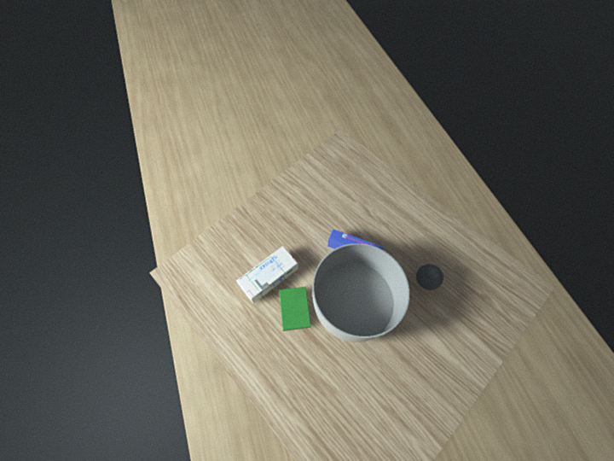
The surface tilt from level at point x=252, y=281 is 0°.
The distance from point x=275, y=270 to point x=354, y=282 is 12.6 cm.
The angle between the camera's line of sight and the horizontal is 63°.
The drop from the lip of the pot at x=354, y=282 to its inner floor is 6.4 cm.
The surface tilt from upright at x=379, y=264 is 4°.
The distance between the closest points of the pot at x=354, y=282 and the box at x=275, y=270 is 3.8 cm.
